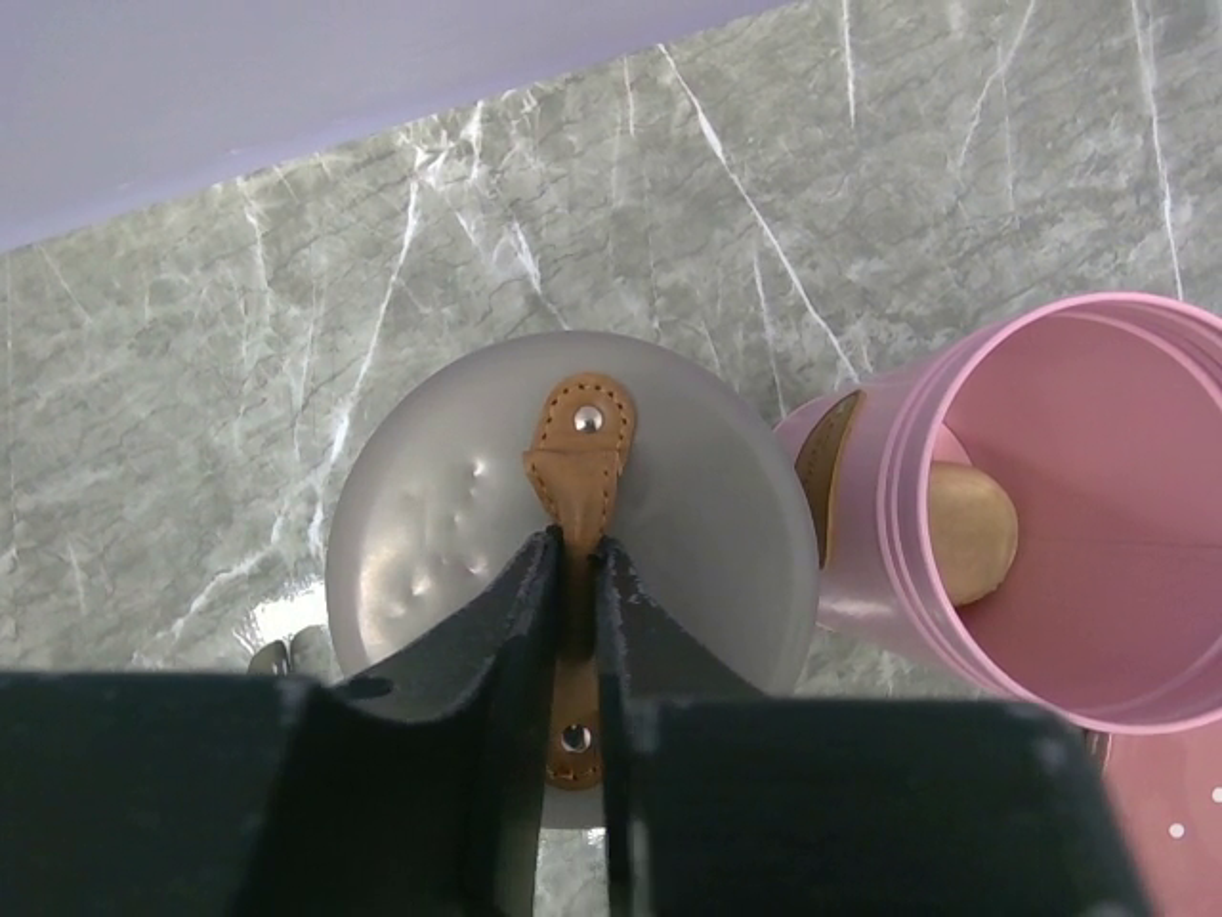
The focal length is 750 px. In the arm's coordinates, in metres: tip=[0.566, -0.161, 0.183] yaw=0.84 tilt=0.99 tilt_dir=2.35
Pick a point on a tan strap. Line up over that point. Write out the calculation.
Tan strap: at (587, 425)
Spot straight below the gripper: (578, 552)
Error right in the picture ≈ 0.002 m
Error up in the picture ≈ 0.026 m
Picture right, in the arm's axes = (cos(yaw), sin(yaw)) = (cos(0.84), sin(0.84)) = (0.667, 0.745)
Picture up, in the arm's axes = (-sin(yaw), cos(yaw)) = (-0.745, 0.667)
Move = error right · picture right + error up · picture up = 0.002 · (0.667, 0.745) + 0.026 · (-0.745, 0.667) = (-0.018, 0.019) m
Goal = tip + move = (0.566, -0.161) + (-0.018, 0.019) = (0.548, -0.142) m
Length of the move = √((-0.018)² + 0.019²) = 0.026 m
Already lined up (within 0.02 m)? 0.026 ≥ 0.02, so no
